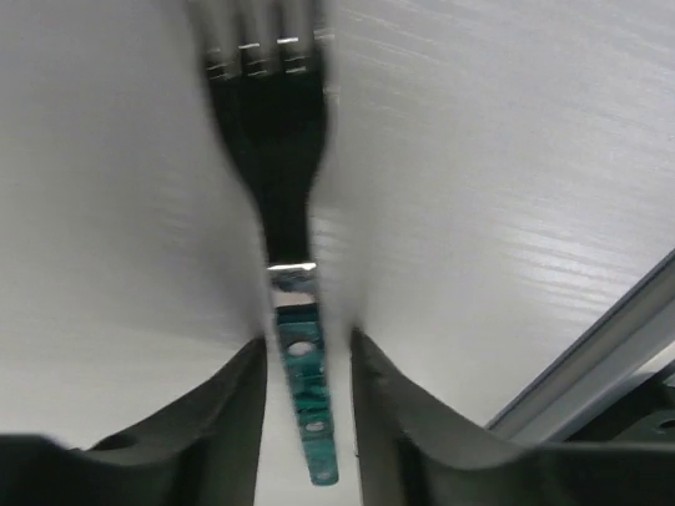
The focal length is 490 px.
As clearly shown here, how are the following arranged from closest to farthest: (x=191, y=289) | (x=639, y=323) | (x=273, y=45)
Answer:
(x=273, y=45) → (x=191, y=289) → (x=639, y=323)

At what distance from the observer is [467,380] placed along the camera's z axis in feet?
0.547

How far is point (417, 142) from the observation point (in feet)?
0.338

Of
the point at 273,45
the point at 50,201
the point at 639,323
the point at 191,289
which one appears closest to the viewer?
the point at 273,45

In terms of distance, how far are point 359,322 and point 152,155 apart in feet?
0.237

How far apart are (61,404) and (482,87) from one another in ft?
0.518

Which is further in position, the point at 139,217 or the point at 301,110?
the point at 139,217

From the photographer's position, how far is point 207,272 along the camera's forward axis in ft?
0.402

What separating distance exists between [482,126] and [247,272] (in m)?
0.064

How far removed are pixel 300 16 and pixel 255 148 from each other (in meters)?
0.023

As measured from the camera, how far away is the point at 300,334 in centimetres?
12.8

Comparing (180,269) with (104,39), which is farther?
(180,269)

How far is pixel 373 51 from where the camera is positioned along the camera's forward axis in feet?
0.294

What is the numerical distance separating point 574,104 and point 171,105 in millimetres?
79

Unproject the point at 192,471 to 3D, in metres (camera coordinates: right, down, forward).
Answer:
(-0.016, 0.024, 0.051)

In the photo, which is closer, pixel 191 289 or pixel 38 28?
pixel 38 28

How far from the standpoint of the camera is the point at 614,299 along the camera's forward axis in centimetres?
14.4

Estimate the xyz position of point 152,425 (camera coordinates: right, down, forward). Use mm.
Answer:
(-30, 28, 78)

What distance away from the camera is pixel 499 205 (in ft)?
0.381

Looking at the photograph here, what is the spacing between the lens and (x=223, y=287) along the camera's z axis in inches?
4.98

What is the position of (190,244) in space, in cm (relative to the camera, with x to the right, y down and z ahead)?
(-3.5, -0.2, 11.6)

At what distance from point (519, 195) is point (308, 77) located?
59 millimetres

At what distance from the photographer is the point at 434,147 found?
10.4 cm
